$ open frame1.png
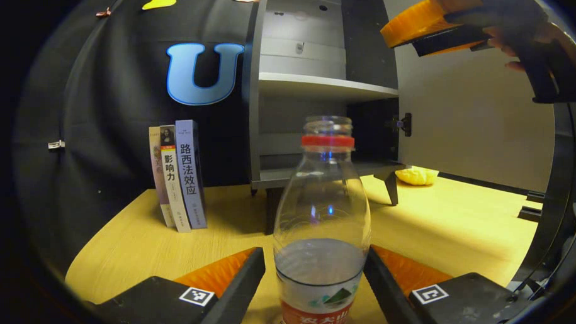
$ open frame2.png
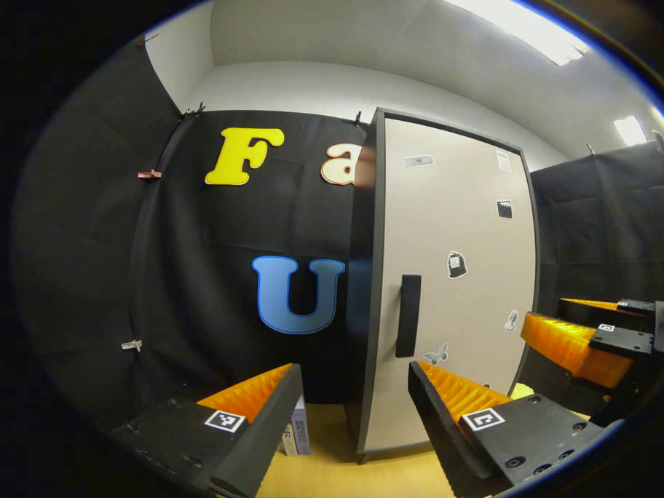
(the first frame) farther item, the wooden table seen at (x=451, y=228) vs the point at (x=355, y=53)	point at (x=355, y=53)
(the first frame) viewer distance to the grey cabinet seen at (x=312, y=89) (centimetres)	41.3
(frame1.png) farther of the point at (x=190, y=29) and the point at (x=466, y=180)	point at (x=466, y=180)
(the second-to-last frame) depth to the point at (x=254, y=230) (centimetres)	43.3
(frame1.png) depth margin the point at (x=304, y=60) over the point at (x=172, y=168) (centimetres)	26.3
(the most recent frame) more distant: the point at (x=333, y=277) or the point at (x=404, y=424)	point at (x=333, y=277)
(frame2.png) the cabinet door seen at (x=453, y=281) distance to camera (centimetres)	35.3
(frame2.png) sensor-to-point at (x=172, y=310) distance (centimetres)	68.7
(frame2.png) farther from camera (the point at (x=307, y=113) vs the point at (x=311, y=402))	point at (x=307, y=113)
